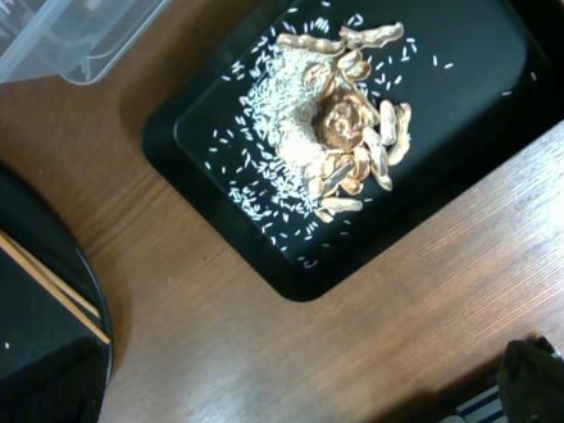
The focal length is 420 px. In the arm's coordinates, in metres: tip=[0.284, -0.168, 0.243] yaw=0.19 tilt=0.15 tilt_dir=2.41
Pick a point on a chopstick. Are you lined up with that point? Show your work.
Chopstick: at (5, 241)
Where the gripper would land: (329, 157)
Gap right in the image ≈ -0.291 m
Gap up in the image ≈ -0.083 m
Image right, in the arm's axes = (cos(yaw), sin(yaw)) = (cos(0.19), sin(0.19)) = (0.982, 0.189)
Image up, in the arm's axes = (-sin(yaw), cos(yaw)) = (-0.189, 0.982)
Move = gap right × image right + gap up × image up = -0.291 × (0.982, 0.189) + (-0.083) × (-0.189, 0.982) = (-0.270, -0.137) m
Target = tip + move = (0.284, -0.168) + (-0.270, -0.137) = (0.014, -0.305) m
Length of the move = √((-0.270)² + (-0.137)²) = 0.303 m
Lined up (within 0.02 m)? 0.303 ≥ 0.02, so no
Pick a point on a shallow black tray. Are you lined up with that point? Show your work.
Shallow black tray: at (496, 28)
Where the gripper would land: (329, 157)
Gap right in the image ≈ 0.113 m
Gap up in the image ≈ 0.092 m
Image right, in the arm's axes = (cos(yaw), sin(yaw)) = (cos(0.19), sin(0.19)) = (0.982, 0.189)
Image up, in the arm's axes = (-sin(yaw), cos(yaw)) = (-0.189, 0.982)
Move = gap right × image right + gap up × image up = 0.113 × (0.982, 0.189) + 0.092 × (-0.189, 0.982) = (0.094, 0.112) m
Target = tip + move = (0.284, -0.168) + (0.094, 0.112) = (0.378, -0.056) m
Length of the move = √(0.094² + 0.112²) = 0.146 m
Lined up (within 0.02 m)? 0.146 ≥ 0.02, so no
